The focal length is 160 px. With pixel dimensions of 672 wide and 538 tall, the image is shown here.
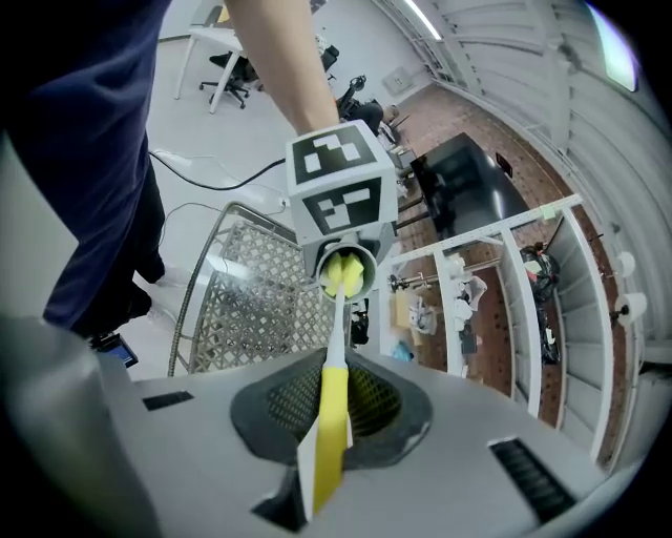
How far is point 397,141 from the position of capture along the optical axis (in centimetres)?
238.3

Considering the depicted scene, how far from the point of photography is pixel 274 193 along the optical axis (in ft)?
4.599

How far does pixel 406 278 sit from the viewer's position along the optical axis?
1.073 meters

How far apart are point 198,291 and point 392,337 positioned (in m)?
1.073

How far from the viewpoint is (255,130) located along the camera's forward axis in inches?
56.16

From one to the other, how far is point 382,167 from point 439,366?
1632 mm

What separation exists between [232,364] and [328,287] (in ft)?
1.299

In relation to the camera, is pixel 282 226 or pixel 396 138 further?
pixel 396 138

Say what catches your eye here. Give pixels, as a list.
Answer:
- long sponge brush [334, 348]

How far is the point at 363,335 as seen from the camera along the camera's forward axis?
4.391 ft

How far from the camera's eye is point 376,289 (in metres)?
1.718

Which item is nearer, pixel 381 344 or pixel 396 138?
pixel 381 344

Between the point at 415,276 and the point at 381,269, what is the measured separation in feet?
0.802

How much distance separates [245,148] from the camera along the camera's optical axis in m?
1.297

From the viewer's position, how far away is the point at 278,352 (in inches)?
17.88

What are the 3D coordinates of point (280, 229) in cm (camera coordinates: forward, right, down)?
(58.1, -21.6, -14.8)

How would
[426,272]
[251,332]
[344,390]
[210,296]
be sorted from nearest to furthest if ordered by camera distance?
[344,390] < [210,296] < [251,332] < [426,272]

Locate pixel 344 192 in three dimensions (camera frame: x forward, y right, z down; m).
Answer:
(0.090, 0.005, -0.045)
